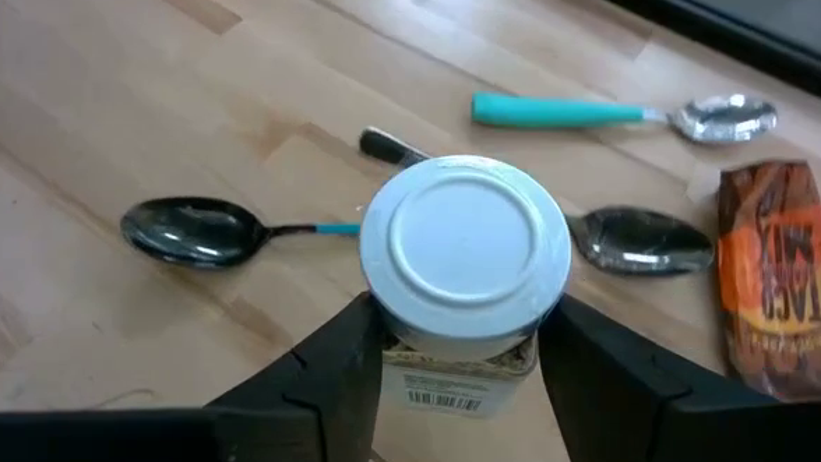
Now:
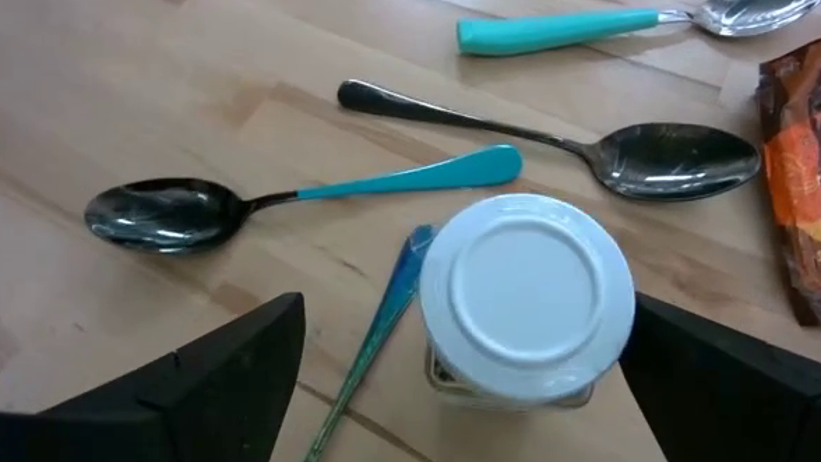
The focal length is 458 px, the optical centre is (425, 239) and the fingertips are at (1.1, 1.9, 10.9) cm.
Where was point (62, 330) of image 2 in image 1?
[80, 326]
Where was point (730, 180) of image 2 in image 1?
[690, 267]
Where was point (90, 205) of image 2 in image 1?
[128, 215]
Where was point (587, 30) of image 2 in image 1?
[583, 117]
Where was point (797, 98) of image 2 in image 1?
[748, 205]
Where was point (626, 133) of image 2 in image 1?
[608, 213]
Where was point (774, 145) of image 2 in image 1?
[726, 241]
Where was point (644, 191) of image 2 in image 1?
[619, 266]
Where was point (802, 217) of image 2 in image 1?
[743, 304]
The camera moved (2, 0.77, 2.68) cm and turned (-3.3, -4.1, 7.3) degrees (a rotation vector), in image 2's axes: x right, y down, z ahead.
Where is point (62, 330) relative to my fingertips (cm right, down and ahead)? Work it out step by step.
Match in image 1: (80, 326)
Lens distortion: small
Corrected for the turn = (80, 326) rotated by (3.3, 4.1, -7.3) degrees = (143, 334)
Shift in x = 143 - 62 = 81 px
Pixels from centre = 143 - 425 = -282 px
Depth = (focal length × move right - pixels from centre × move ahead) / shift = (458 × 2 - (-282) × 2.68) / 81 = (916 - (-755.76)) / 81 = 1671.76 / 81 = 20.6 cm
Right of the camera ≈ -16.6 cm
Down from the camera ≈ 4.2 cm
From the fingertips = (right, down, depth) - fingertips = (-16.6, 4.2, 20.6) - (1.1, 1.9, 10.9) = (-17.7, 2.3, 9.7) cm
Would closing now pinch that exact spot? no
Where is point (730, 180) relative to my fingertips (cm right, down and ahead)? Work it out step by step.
Match in image 1: (690, 267)
Lens distortion: small
Corrected for the turn = (690, 267) rotated by (3.3, 4.1, -7.3) degrees = (736, 204)
Shift in y = 204 - 180 = 24 px
Pixels from centre = 204 - 239 = -35 px
Depth = (focal length × move down - pixels from centre × move ahead) / shift = (458 × 0.77 - (-35) × 2.68) / 24 = (352.66 - (-93.8)) / 24 = 446.46 / 24 = 18.6 cm
Right of the camera ≈ 12.6 cm
Down from the camera ≈ -2.4 cm
From the fingertips = (right, down, depth) - fingertips = (12.6, -2.4, 18.6) - (1.1, 1.9, 10.9) = (11.5, -4.3, 7.7) cm
Would closing now pinch that exact spot? no
